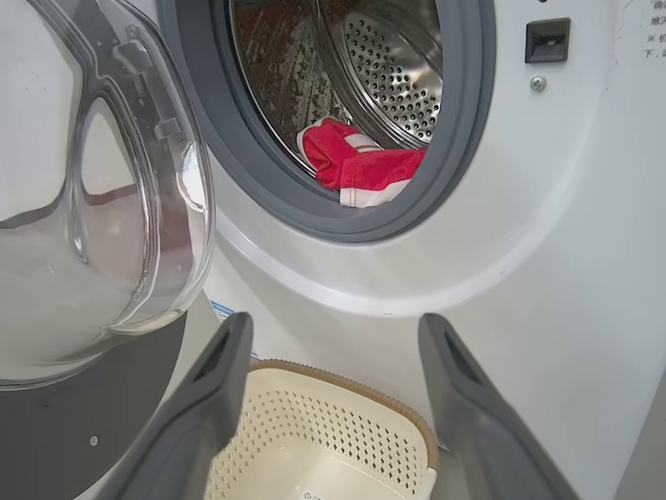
camera range to the drum located at column 391, row 61: 640 mm
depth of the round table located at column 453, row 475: not found
